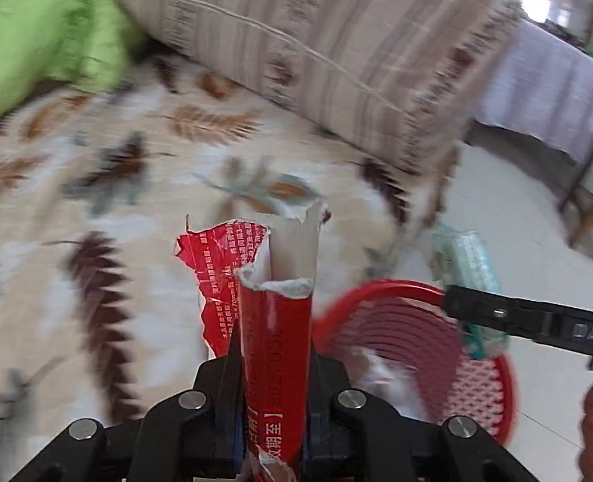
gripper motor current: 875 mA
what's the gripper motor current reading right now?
the gripper motor current is 875 mA.

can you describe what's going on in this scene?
a black gripper is holding a torn piece of red and white packaging in front of a bed or couch with leaf-patterned fabric. behind it there's a red basket with some things in or over it, and another dark gripper-like arm reaches in from the right holding a pale green packet. a striped cushion and some bright green fabric are at the top.

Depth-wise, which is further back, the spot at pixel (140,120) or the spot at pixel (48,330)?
My answer is the spot at pixel (140,120).

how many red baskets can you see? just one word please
one

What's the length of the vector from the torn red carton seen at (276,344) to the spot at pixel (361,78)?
Just about 45.9 cm.

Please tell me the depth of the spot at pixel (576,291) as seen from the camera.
Its depth is about 106.7 cm.

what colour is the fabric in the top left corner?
bright lime green

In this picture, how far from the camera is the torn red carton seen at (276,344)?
About 6.8 cm.

